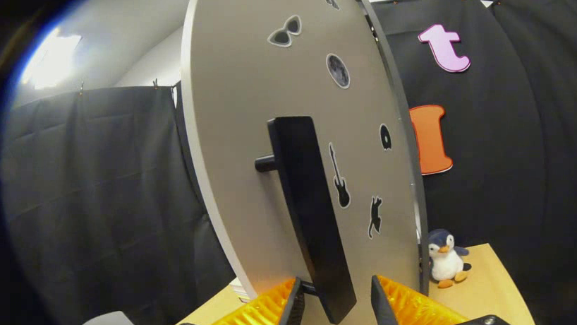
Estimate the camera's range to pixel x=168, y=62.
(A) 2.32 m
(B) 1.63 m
(B)
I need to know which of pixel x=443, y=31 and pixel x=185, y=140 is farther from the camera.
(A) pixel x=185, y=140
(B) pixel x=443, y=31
(A)
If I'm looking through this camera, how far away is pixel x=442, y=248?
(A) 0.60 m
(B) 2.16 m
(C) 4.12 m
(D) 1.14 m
(A)
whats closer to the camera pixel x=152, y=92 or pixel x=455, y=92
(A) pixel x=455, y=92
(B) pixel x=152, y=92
(A)
